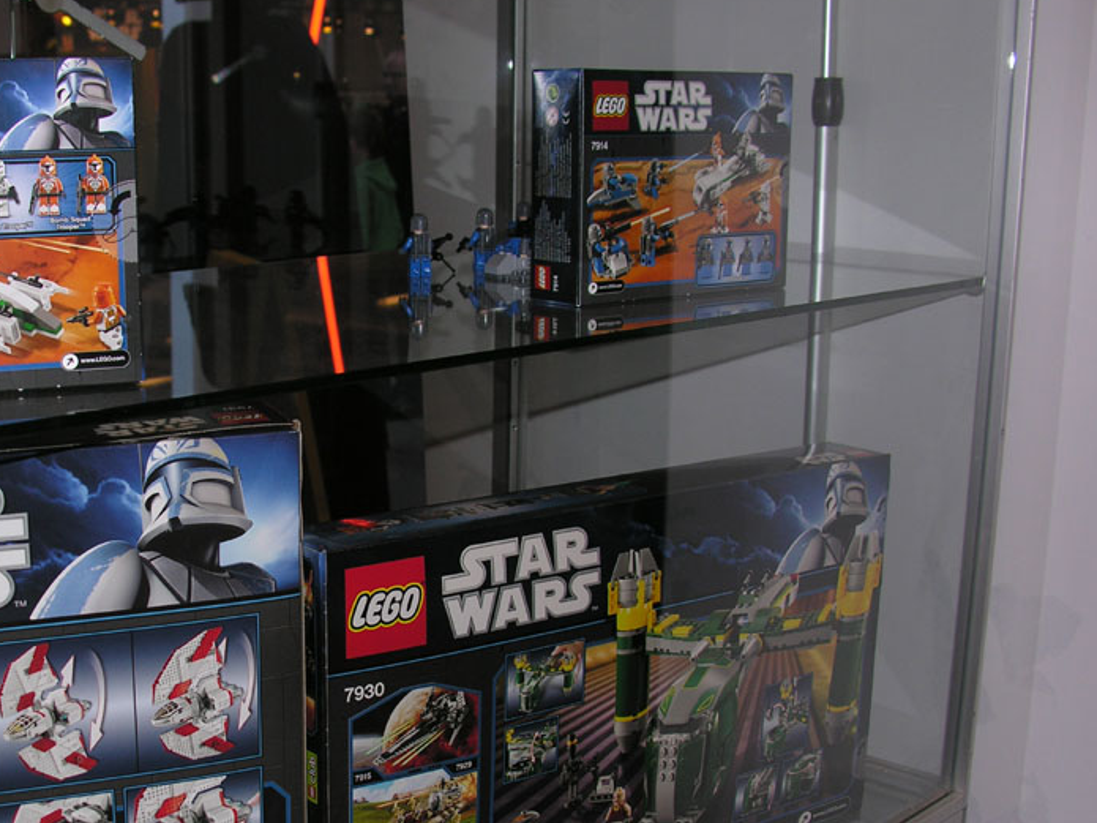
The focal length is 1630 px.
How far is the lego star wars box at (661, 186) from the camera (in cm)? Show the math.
Edge pixels: (531, 186), (788, 186)
True span: about 17.0 cm
Span in pixels = 788 - 531 = 257 px
Depth = focal length * true span / span in pixels = 1630 * 17.0 / 257 = 107.8 cm
